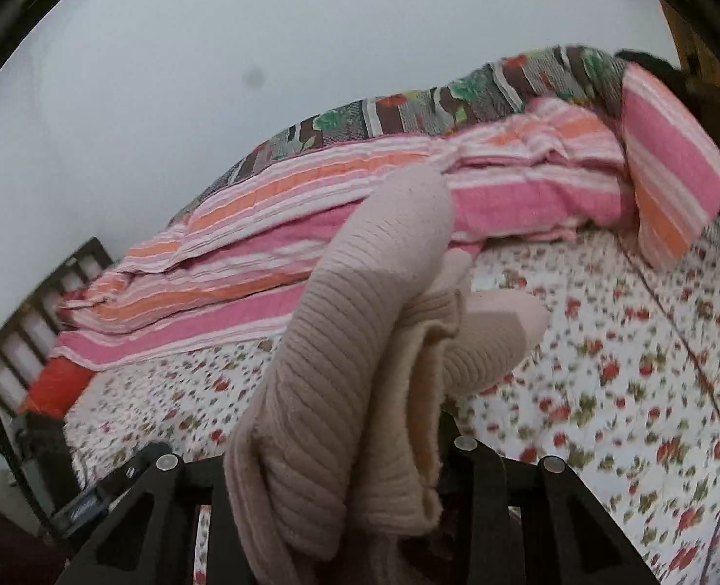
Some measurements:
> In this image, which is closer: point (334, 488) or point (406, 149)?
Point (334, 488)
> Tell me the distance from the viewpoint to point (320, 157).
About 486 mm
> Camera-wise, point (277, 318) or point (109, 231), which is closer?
Point (277, 318)
